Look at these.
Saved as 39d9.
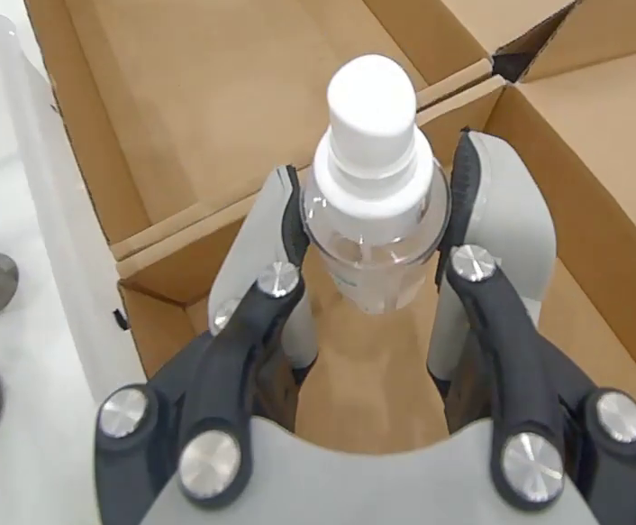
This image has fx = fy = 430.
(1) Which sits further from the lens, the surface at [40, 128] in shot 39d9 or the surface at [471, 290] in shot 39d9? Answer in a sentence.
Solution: Between the surface at [471, 290] in shot 39d9 and the surface at [40, 128] in shot 39d9, the object deeper in the scene is the surface at [40, 128] in shot 39d9.
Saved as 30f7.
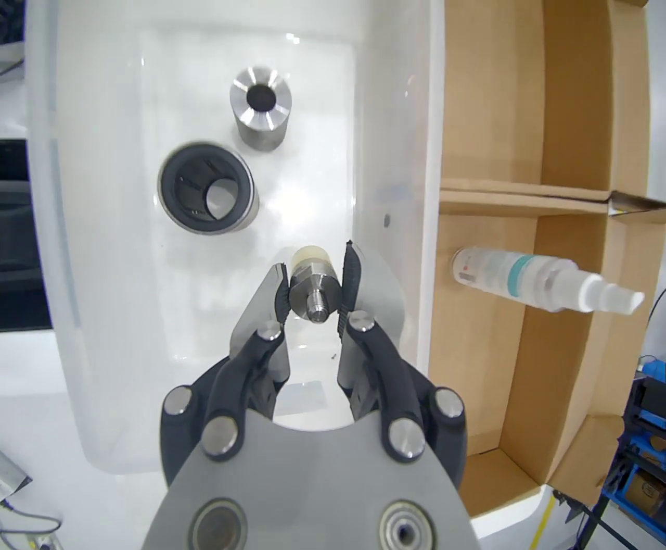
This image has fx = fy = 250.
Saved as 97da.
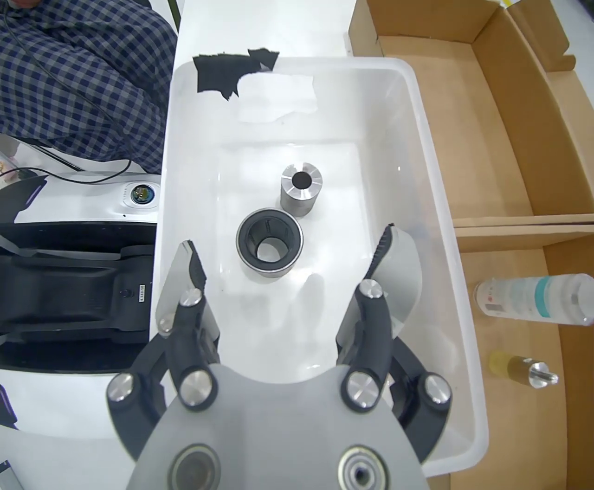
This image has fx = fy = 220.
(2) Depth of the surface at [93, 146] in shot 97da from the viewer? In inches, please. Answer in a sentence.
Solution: Seen from the camera, the surface at [93, 146] in shot 97da lies at a depth of 16.7 in.
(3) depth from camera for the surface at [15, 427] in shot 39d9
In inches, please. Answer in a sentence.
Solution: Measured from the camera, the surface at [15, 427] in shot 39d9 is 10.4 in away.
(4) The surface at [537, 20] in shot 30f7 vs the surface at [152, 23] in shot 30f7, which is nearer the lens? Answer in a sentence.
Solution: For the surface at [537, 20] in shot 30f7 versus the surface at [152, 23] in shot 30f7, closer to the camera is the surface at [152, 23] in shot 30f7.
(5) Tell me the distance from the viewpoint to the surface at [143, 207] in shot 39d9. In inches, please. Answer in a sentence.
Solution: The estimated depth of the surface at [143, 207] in shot 39d9 from the camera is 10.9 in.
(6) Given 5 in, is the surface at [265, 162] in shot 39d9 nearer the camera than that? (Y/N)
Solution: N.
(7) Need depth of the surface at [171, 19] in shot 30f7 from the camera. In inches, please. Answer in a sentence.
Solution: Seen from the camera, the surface at [171, 19] in shot 30f7 lies at a depth of 6.5 in.
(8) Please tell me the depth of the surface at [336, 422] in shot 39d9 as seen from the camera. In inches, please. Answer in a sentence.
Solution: The distance from the camera to the surface at [336, 422] in shot 39d9 is 9.5 in.
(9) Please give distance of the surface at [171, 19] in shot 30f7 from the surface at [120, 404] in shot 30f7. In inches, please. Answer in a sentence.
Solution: The 3D distance between the surface at [171, 19] in shot 30f7 and the surface at [120, 404] in shot 30f7 comes to 12.6 in.
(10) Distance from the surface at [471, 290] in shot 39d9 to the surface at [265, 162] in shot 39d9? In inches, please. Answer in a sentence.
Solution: From the surface at [265, 162] in shot 39d9 to the surface at [471, 290] in shot 39d9 it is 8.4 in.
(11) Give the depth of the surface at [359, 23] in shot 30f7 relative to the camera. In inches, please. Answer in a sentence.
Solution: Along the camera's viewing axis, the surface at [359, 23] in shot 30f7 is 7.2 in out.
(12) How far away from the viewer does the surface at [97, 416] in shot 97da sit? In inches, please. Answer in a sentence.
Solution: The camera sees the surface at [97, 416] in shot 97da at a depth of 15.5 in.
